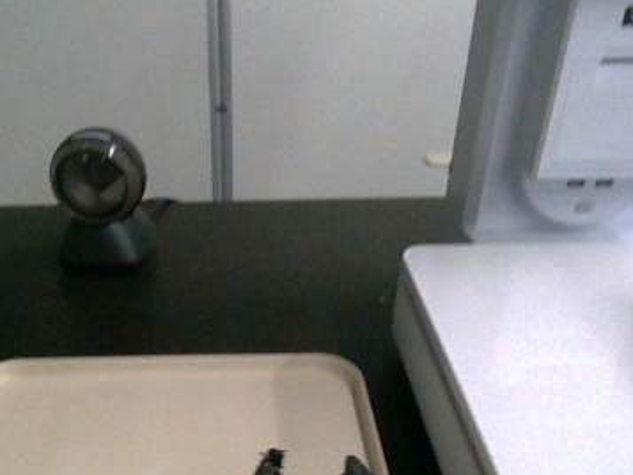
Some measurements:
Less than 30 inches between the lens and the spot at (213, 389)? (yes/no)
yes

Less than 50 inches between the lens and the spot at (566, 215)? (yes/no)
yes

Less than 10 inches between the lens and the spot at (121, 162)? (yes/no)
no

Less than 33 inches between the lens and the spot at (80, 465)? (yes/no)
yes

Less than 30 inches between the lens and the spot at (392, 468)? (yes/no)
yes

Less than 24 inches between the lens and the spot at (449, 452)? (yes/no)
yes

